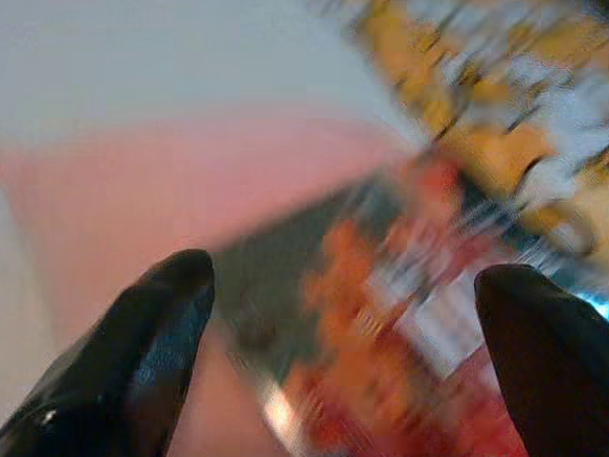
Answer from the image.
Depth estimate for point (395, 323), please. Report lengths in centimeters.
15.9 cm.
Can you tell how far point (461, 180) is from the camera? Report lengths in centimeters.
21.1 cm.
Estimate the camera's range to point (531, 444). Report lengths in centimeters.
7.8 cm.
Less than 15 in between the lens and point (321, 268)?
Yes.
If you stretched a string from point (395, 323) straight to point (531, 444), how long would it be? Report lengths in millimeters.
82 mm.
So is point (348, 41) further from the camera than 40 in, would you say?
No.
